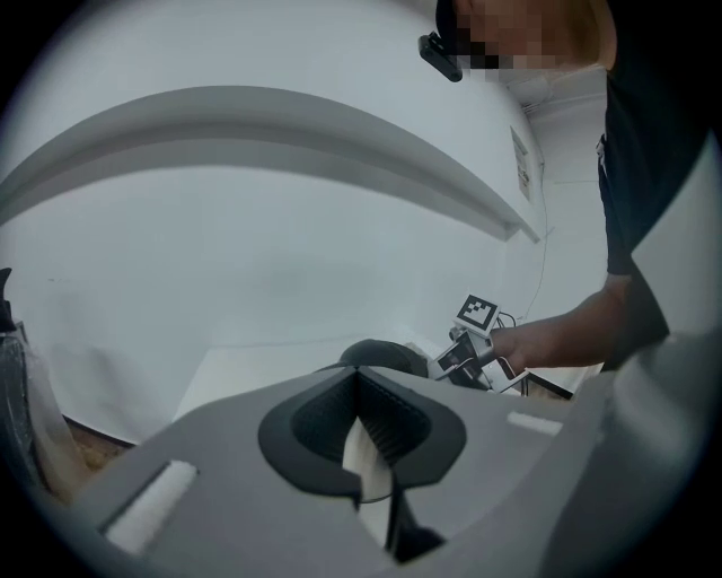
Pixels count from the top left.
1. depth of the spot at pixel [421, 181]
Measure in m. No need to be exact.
It's about 0.61 metres away.
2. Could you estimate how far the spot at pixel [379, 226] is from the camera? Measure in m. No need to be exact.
Approximately 0.57 metres.
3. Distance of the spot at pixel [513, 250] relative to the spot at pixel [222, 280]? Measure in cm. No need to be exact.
Around 169 centimetres.
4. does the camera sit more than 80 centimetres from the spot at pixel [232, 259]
No.
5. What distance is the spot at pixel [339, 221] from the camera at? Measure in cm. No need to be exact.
Looks like 51 centimetres.
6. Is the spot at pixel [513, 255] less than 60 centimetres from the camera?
No.
